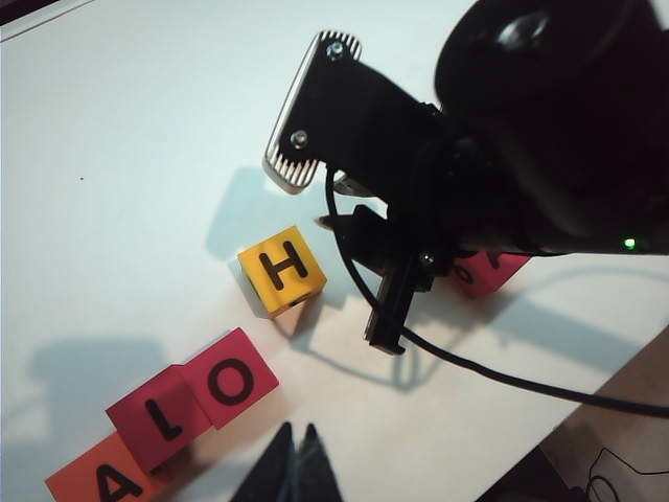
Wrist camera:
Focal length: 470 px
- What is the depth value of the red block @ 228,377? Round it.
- Maybe 33 cm.
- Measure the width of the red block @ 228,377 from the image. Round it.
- Around 5 cm across.
